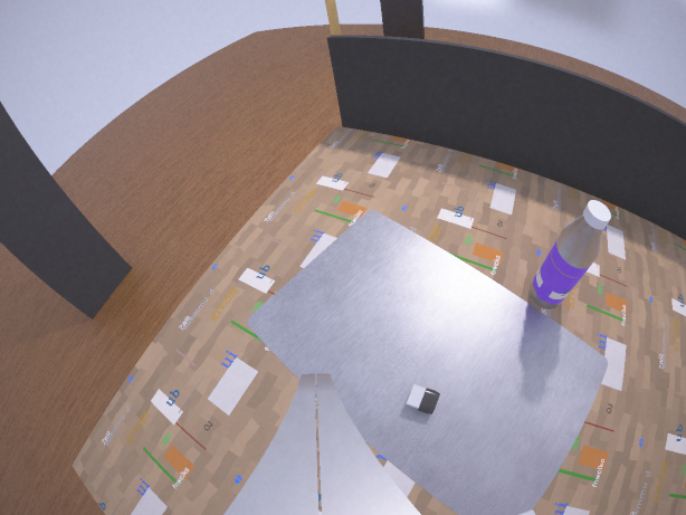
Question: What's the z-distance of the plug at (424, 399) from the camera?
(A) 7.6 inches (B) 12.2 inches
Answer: B

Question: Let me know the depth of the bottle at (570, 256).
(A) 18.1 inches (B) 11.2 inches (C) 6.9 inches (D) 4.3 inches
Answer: B

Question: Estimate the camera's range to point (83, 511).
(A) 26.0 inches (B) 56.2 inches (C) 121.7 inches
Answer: A

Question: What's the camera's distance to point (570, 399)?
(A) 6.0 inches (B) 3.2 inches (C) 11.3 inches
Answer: C

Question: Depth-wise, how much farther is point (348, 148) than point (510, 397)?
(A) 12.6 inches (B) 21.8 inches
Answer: A

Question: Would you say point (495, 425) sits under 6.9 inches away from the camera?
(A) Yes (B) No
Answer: B

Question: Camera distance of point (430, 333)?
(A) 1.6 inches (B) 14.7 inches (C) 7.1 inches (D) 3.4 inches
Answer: B

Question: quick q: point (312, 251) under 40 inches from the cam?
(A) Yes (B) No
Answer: A

